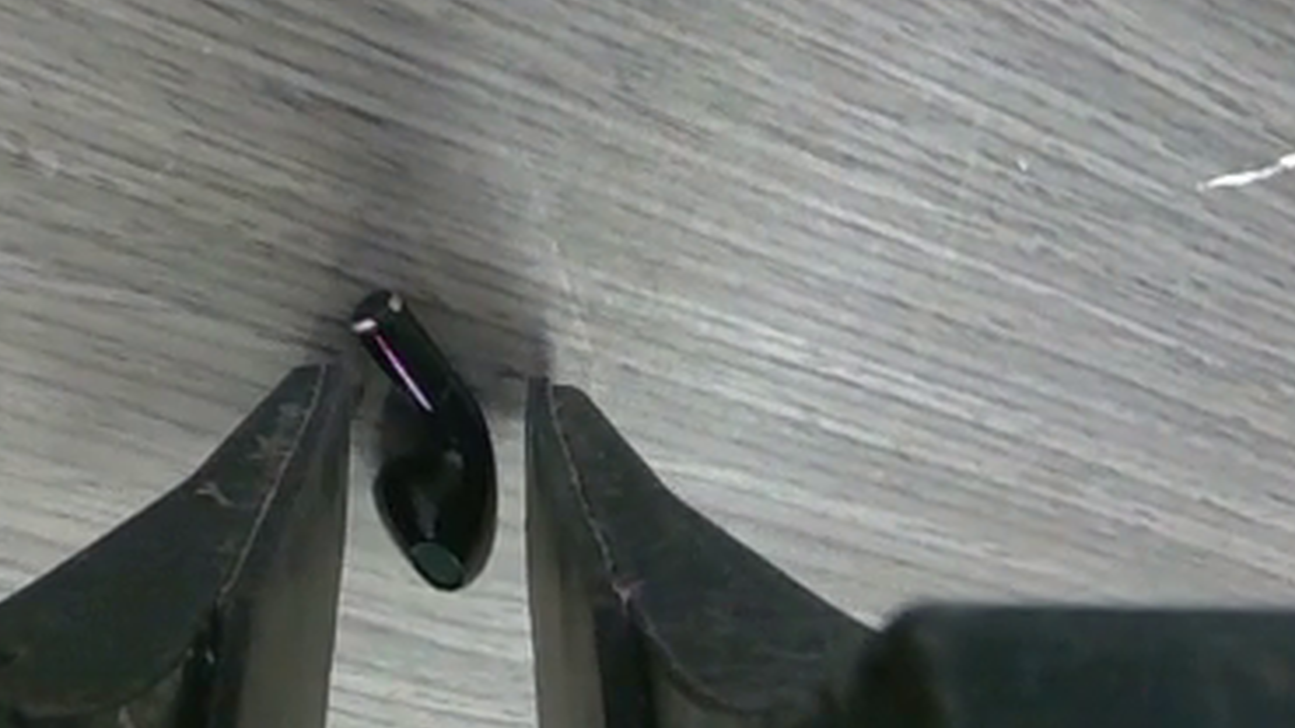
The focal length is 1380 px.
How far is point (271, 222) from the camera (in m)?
0.14
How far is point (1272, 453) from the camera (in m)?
0.17
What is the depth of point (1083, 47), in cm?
14.6
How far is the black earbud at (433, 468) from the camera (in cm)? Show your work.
Physical size ~ 3.0 cm
Edge pixels: (411, 312), (450, 589)
Size in pixels = sqrt((450 - 411)**2 + (589 - 312)**2) = 280 px
Distance from the camera = focal length * physical size / size in pixels = 1380 * 3.0 / 280 = 14.8 cm
